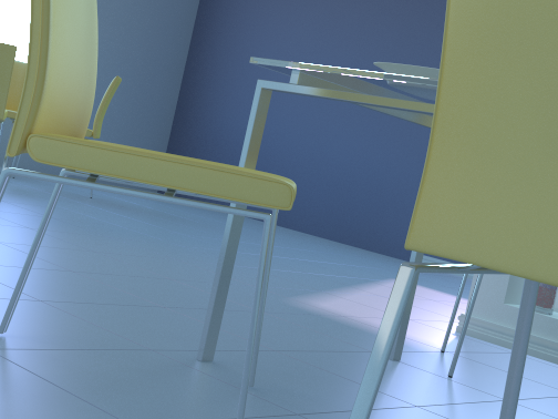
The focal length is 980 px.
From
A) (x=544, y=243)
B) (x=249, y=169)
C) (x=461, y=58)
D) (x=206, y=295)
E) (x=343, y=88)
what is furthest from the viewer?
(x=206, y=295)

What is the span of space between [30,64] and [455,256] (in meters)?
0.67

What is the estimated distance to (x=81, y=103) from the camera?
1.69 m

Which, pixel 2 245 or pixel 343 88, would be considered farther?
pixel 2 245

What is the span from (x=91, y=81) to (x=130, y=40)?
18.4ft

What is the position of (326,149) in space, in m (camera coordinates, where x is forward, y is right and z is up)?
(6.54, 0.32, 0.40)

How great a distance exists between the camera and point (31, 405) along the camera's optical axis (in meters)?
1.40

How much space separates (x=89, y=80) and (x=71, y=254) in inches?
55.9

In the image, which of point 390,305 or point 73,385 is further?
point 73,385

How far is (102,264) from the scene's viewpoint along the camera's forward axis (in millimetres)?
2971

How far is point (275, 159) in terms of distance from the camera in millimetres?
6843

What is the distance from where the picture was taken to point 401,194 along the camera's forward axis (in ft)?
19.9

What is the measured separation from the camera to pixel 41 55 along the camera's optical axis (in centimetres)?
141

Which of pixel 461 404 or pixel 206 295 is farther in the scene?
pixel 206 295

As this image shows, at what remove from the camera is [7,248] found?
2871mm

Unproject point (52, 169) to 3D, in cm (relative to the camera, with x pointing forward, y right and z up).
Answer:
(693, -157, 28)

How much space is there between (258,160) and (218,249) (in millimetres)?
2828

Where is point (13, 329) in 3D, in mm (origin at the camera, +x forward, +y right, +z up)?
(1844, -486, -220)

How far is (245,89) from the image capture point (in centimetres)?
713

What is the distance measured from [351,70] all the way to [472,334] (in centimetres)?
163

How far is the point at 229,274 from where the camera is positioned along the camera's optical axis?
1917 millimetres

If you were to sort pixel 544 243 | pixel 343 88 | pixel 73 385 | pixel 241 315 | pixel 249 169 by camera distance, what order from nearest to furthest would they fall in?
pixel 544 243 → pixel 73 385 → pixel 249 169 → pixel 343 88 → pixel 241 315

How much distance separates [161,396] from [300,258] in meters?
3.02
